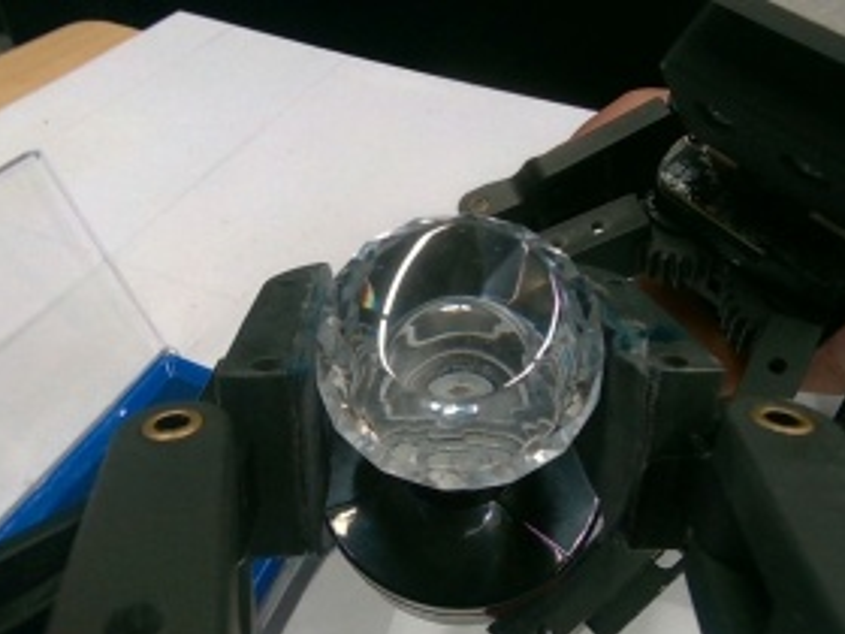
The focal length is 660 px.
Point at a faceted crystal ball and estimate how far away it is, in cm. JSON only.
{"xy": [448, 279], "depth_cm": 10.2}
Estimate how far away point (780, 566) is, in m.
0.059
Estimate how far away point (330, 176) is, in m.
0.379
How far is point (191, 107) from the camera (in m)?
0.421
